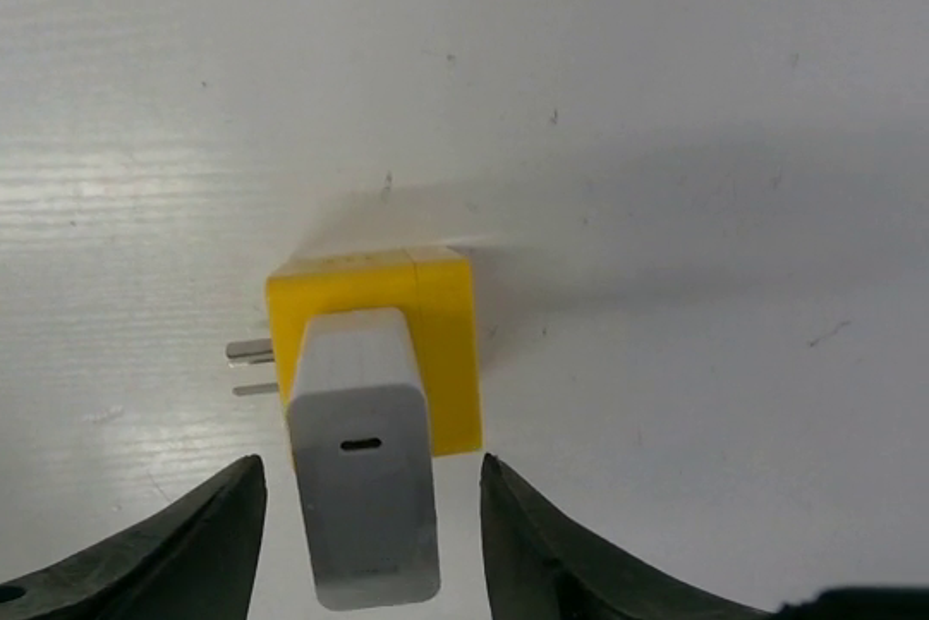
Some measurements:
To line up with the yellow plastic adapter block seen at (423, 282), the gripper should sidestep right.
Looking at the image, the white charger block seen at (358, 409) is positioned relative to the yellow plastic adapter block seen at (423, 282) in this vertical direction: down.
